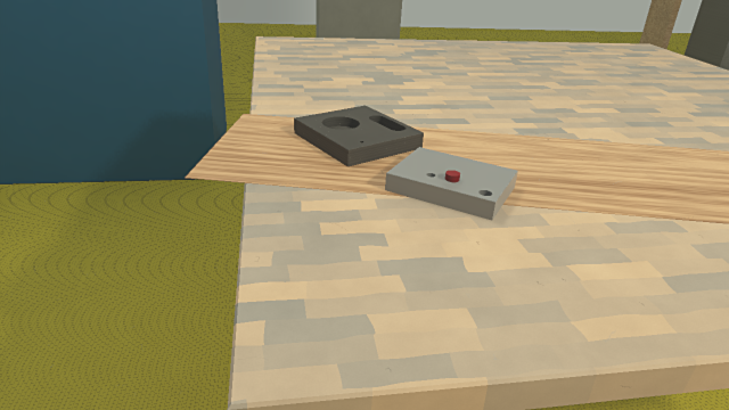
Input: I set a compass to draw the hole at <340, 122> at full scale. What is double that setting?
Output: Approx. 1.8 in.
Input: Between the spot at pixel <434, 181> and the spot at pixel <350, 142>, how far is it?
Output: Approx. 4.8 in.
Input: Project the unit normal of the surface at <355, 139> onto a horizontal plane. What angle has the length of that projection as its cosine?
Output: Approx. 90°.
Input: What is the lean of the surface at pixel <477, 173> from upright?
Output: Approx. 90°.
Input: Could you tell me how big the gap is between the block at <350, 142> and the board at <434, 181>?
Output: Approx. 1.2 in.
